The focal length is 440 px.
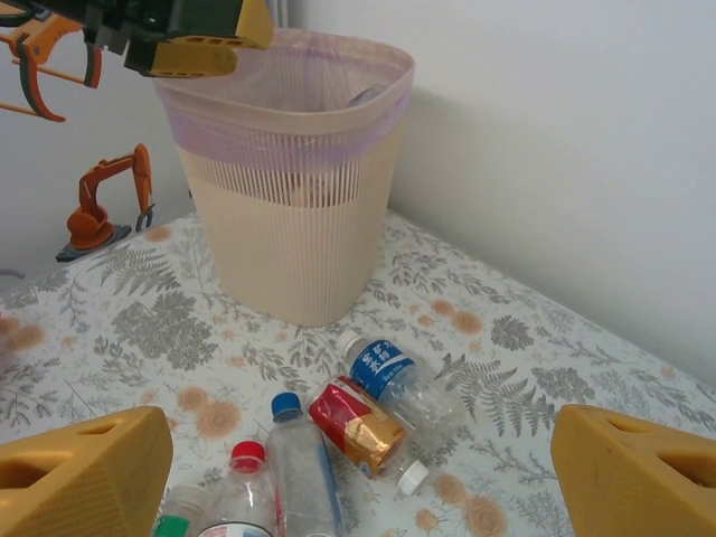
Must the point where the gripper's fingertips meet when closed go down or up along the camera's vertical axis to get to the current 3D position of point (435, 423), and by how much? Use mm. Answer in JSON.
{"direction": "down", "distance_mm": 123}

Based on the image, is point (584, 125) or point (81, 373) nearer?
point (81, 373)

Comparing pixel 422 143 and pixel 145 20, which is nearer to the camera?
pixel 145 20

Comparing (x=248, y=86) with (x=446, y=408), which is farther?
(x=248, y=86)

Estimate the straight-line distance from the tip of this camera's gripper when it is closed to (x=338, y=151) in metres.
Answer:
0.348

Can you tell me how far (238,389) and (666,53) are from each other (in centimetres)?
60.3

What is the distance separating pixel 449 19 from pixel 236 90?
1.047 feet

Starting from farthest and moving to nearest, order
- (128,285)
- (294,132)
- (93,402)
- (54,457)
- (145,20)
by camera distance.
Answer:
(128,285)
(93,402)
(294,132)
(145,20)
(54,457)

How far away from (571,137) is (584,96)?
53 mm

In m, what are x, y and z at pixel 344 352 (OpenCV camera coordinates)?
(-0.018, 0.099, 0.512)

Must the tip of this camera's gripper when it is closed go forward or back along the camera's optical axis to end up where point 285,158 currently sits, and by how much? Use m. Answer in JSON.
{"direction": "forward", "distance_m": 0.312}

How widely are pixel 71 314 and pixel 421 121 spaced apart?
0.596 meters

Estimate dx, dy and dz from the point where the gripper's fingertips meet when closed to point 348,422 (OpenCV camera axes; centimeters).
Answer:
(-1.1, 11.6, 33.4)

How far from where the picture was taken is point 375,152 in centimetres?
45.0

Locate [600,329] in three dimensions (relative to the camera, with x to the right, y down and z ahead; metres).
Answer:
(0.335, 0.086, 0.609)

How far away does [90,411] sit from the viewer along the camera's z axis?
481 millimetres

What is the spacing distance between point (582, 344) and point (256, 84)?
554 mm

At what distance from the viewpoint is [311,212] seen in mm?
456

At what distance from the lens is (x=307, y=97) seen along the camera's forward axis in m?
0.629

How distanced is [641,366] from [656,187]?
0.228m

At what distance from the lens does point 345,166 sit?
1.403 ft

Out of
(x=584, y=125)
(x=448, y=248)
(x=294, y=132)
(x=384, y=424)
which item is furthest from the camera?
(x=448, y=248)

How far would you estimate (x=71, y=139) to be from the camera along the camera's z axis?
2.113ft

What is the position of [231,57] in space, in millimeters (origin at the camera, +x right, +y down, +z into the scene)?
(-101, -165, 344)

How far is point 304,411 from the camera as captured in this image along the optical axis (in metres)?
0.495

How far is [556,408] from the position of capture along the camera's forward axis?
51.3 centimetres

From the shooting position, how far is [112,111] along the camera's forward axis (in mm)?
668
